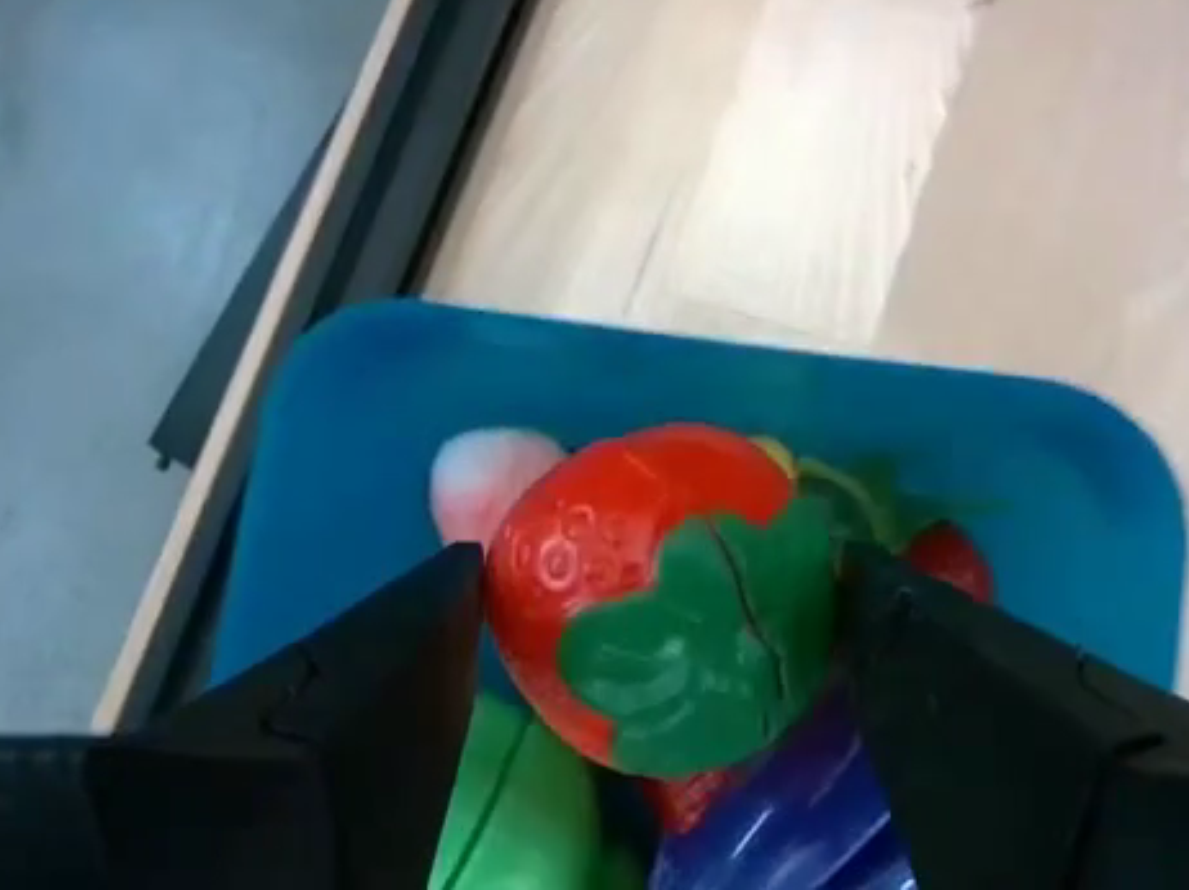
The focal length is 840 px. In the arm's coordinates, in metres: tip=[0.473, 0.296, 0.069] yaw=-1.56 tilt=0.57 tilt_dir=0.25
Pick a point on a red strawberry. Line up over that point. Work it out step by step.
Red strawberry: pixel (647, 618)
Spot straight below the gripper: (666, 580)
Gap right in the picture ≈ -0.001 m
Gap up in the picture ≈ -0.004 m
Picture right, in the arm's axes = (cos(yaw), sin(yaw)) = (cos(-1.56), sin(-1.56)) = (0.011, -1.000)
Picture up, in the arm's axes = (-sin(yaw), cos(yaw)) = (1.000, 0.011)
Move = gap right × picture right + gap up × picture up = -0.001 × (0.011, -1.000) + (-0.004) × (1.000, 0.011) = (-0.004, 0.001) m
Target = tip + move = (0.473, 0.296) + (-0.004, 0.001) = (0.469, 0.297) m
Length of the move = √((-0.004)² + 0.001²) = 0.004 m
Lined up to begin with (within 0.02 m)? 0.004 < 0.02, so yes
